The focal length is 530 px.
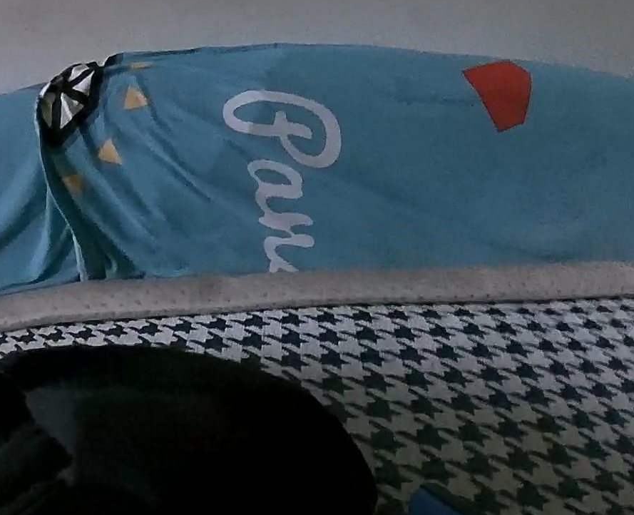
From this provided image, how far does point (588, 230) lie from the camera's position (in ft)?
1.289

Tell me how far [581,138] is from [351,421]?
28.7 cm

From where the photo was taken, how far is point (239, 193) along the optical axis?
0.371 m

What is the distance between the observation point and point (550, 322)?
13.72 inches

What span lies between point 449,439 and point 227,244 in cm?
20.3

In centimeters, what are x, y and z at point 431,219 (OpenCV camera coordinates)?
(8.2, -2.9, 38.4)

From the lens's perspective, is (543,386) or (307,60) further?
(307,60)

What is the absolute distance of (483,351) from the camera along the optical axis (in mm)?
319

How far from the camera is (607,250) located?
39.6cm

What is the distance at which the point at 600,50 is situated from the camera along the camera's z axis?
1.493 ft

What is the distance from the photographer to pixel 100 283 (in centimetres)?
36.7

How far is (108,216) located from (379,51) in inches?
9.08

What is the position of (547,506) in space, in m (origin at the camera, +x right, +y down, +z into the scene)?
(0.116, 0.113, 0.223)

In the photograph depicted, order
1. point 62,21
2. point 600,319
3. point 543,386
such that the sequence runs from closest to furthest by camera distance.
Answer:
1. point 543,386
2. point 600,319
3. point 62,21

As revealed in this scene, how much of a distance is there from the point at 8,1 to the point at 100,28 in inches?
3.69

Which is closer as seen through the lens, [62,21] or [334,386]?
[334,386]

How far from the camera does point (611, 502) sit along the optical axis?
0.222 metres

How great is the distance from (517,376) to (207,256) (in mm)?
222

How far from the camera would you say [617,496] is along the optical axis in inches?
8.84

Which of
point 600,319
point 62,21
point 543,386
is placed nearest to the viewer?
point 543,386

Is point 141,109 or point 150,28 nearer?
point 141,109

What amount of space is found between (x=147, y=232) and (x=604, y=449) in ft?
1.062

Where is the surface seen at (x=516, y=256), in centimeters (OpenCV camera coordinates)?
(15.2, -0.6, 39.2)
